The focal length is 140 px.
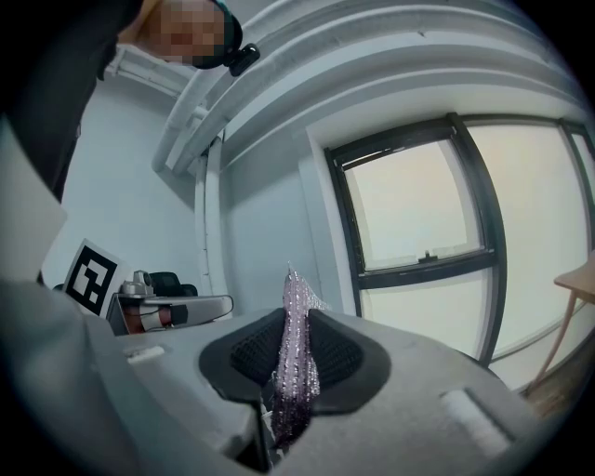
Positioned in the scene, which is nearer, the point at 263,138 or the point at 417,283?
the point at 417,283

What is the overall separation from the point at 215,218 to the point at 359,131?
3.373 feet

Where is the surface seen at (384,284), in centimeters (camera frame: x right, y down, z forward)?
(49.8, 27.3, 72.8)

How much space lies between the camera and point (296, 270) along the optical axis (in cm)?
69.9

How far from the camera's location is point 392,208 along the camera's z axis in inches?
29.65

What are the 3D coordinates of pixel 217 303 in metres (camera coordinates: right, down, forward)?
(-0.095, 0.074, 0.138)

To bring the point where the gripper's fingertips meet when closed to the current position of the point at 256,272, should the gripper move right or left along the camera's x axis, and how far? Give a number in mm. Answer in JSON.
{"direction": "left", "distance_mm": 267}

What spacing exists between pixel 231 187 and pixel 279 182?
489mm

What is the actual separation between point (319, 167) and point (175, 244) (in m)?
1.161

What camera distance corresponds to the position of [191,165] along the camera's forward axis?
93.7 centimetres

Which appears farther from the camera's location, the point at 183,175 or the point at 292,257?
the point at 183,175

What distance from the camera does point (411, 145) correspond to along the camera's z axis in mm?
610

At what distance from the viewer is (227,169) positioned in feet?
3.365

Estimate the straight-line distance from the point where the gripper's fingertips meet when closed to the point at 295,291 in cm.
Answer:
1.1

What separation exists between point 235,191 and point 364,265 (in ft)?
3.388

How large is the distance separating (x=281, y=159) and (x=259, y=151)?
227 mm

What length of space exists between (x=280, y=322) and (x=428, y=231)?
953 mm

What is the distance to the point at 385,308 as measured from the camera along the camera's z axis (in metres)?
0.745

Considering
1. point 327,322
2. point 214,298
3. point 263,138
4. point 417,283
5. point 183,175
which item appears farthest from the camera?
point 183,175

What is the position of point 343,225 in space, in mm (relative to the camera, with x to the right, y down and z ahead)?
(260, -78, 808)

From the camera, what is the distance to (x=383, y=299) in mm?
754

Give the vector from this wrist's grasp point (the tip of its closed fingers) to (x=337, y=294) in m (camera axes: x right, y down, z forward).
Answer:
(0.172, 0.188, 0.464)

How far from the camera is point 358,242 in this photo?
0.810 m

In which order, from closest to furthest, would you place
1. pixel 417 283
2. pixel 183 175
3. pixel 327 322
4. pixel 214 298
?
pixel 327 322, pixel 214 298, pixel 417 283, pixel 183 175

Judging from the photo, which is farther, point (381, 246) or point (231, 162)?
point (231, 162)

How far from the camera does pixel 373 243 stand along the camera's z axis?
823 mm

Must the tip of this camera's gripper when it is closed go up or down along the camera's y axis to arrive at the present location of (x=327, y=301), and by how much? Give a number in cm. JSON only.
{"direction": "down", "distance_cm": 23.3}
